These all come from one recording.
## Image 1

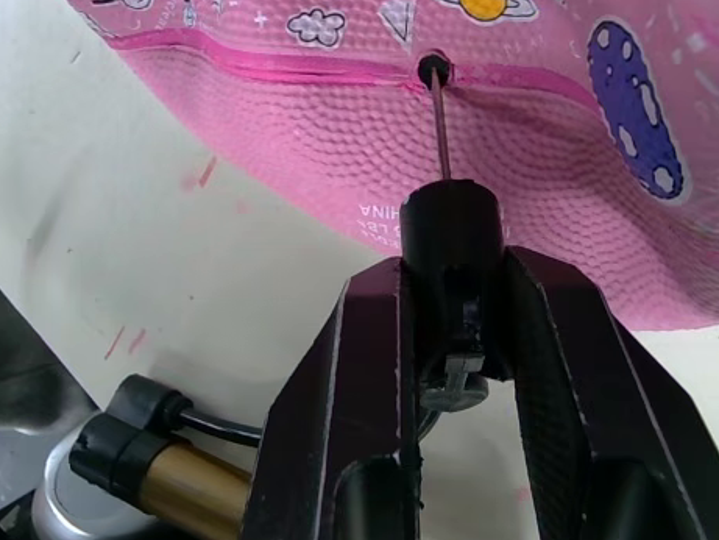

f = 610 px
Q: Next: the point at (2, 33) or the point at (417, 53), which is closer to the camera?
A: The point at (417, 53).
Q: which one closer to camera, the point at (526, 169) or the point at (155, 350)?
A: The point at (526, 169).
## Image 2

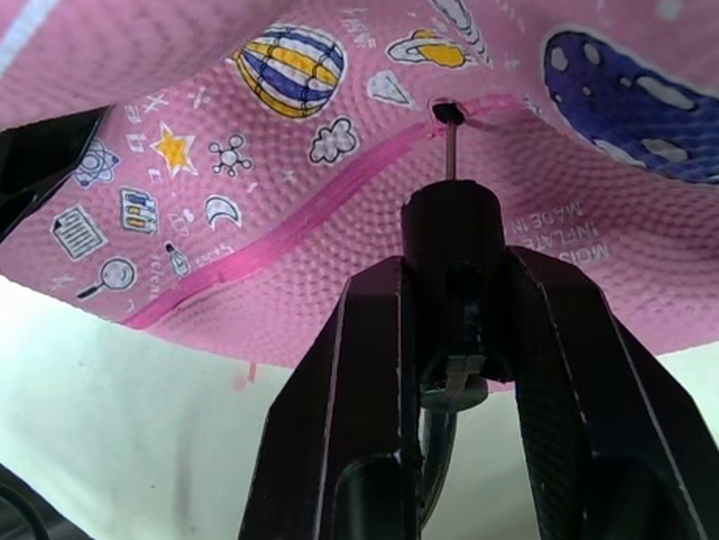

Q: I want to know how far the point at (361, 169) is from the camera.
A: 121 millimeters.
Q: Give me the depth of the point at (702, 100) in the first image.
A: 60 millimeters.
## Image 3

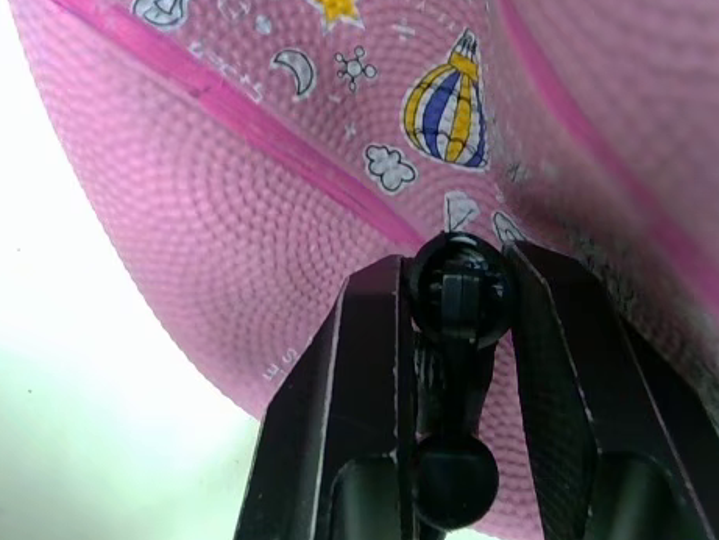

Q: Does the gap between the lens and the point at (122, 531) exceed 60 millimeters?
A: Yes.
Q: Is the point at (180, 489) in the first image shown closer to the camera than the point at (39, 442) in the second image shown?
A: Yes.
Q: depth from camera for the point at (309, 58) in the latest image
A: 92 millimeters.
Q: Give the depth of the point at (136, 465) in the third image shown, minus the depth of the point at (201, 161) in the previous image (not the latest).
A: 23 millimeters.
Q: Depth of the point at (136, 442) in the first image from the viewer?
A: 265 millimeters.
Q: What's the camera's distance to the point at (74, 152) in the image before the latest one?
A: 108 millimeters.
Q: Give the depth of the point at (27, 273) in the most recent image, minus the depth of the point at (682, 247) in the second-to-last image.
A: 39 millimeters.
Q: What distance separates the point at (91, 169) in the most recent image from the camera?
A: 93 millimeters.
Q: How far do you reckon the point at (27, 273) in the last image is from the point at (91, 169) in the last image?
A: 59 millimeters.
